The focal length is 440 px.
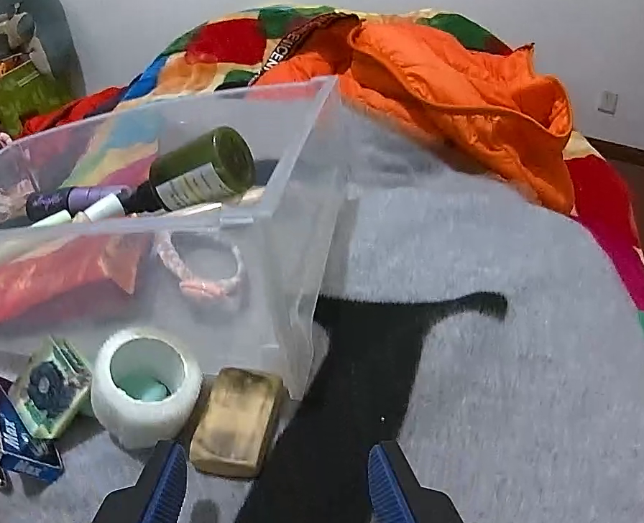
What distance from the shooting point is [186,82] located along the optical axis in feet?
2.326

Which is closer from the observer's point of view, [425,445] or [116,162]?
[425,445]

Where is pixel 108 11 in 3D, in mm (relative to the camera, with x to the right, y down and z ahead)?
(-826, -1090, 1484)

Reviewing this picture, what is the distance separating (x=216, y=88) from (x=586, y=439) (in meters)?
0.702

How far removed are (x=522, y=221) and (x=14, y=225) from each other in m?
0.359

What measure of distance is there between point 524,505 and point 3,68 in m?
1.991

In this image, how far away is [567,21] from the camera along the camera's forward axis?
4.401 feet

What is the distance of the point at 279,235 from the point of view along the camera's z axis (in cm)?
12.8

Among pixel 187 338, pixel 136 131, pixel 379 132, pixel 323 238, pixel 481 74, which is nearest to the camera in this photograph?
pixel 187 338

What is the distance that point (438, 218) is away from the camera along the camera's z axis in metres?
0.236

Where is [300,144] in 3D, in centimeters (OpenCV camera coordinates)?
(-0.7, -4.1, 15.3)

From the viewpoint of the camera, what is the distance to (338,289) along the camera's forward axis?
20.4 centimetres

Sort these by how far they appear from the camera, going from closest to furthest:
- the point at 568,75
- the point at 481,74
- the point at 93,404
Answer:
the point at 93,404 → the point at 481,74 → the point at 568,75

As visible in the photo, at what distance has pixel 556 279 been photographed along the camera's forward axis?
0.201m

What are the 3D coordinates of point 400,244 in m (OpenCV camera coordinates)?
(0.039, -0.009, 0.221)

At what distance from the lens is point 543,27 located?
138.6cm

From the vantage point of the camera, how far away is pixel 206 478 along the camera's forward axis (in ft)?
0.433

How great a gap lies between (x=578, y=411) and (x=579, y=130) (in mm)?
1925

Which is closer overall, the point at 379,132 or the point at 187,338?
the point at 187,338

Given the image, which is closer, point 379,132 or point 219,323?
point 219,323

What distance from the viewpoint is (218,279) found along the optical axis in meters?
0.133

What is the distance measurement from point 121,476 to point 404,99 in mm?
396

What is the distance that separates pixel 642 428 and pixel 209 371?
17.9 cm
